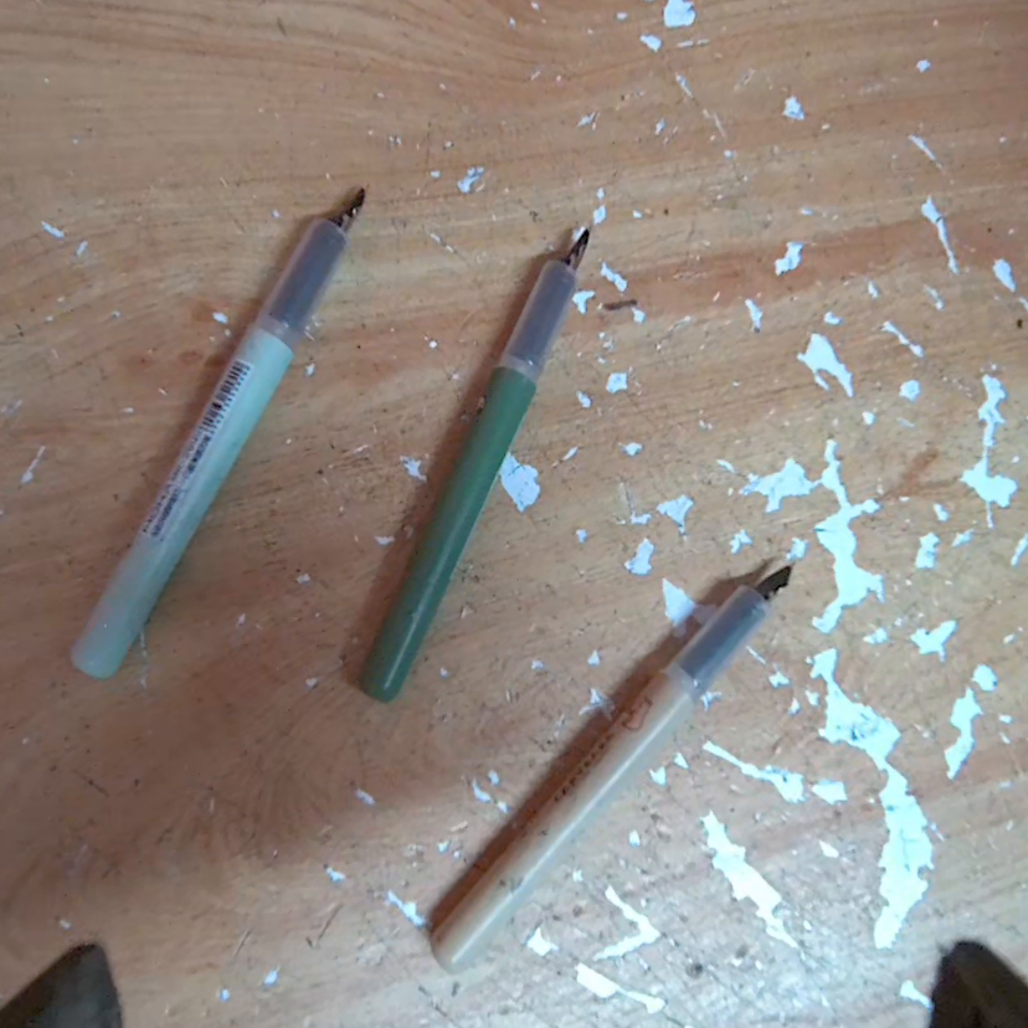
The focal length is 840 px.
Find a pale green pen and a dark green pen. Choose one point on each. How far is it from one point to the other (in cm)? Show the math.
Pale green pen: at (265, 355), depth: about 19.3 cm
Dark green pen: at (471, 479), depth: about 20.1 cm
Offset in the image plane: about 5.4 cm
Depth offset = 20.1 - 19.3 = 0.8 cm
Straight-line distance = sqrt(offset in the image plane^2 + depth offset^2) = sqrt(5.4^2 + 0.8^2) = 5.5 cm
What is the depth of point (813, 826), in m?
0.216
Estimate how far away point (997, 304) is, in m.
0.253
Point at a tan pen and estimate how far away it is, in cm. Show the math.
Position in the image: (628, 748)
Edge pixels: (436, 956), (789, 567)
Apparent size = sqrt((789 - 436)^2 + (956 - 567)^2) = 525 px
Physical size: about 12.2 cm
Depth = focal length * physical size / apparent size = 840 * 12.2 / 525 = 19.5 cm
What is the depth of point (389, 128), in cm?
22.0
